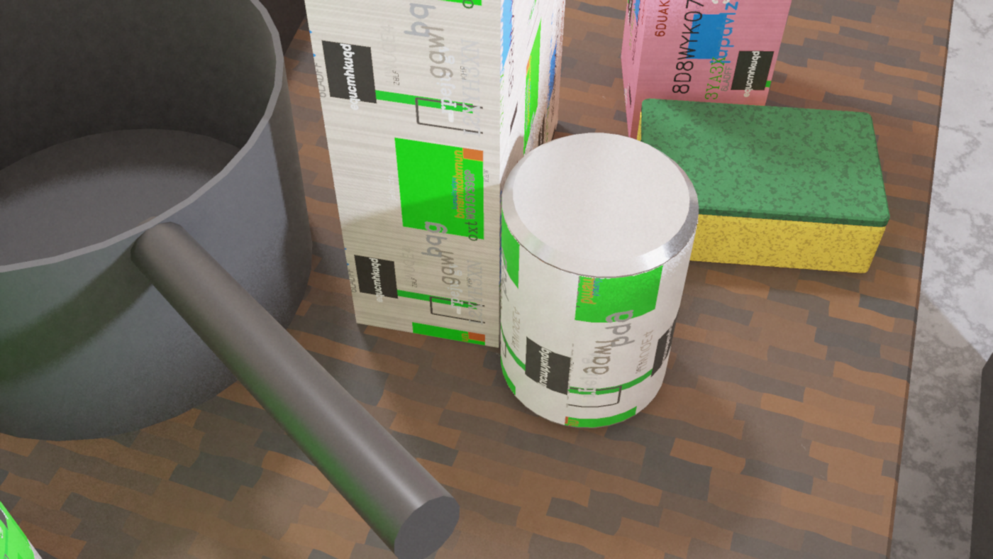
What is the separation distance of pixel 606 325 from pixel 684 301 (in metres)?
0.116

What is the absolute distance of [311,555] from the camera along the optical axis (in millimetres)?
432

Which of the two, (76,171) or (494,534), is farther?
(76,171)

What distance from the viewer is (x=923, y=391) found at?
1.452 metres

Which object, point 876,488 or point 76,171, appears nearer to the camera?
point 876,488

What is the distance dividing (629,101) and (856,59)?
0.147 meters

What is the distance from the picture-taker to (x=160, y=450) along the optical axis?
1.517ft

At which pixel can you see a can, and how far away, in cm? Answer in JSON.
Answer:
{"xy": [592, 276], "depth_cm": 38.7}

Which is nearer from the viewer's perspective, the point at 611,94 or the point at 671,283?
the point at 671,283

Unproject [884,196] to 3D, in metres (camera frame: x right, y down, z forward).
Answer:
(0.180, -0.039, 0.503)

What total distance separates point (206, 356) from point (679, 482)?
205 millimetres

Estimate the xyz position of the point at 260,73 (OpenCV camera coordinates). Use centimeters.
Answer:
(-11.0, -9.6, 50.7)

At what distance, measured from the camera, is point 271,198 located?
0.446 metres

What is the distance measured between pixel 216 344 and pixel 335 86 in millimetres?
106

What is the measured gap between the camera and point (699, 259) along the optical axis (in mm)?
527

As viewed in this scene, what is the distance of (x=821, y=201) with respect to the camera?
0.501 meters

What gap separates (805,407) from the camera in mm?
477

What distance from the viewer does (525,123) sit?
18.14 inches
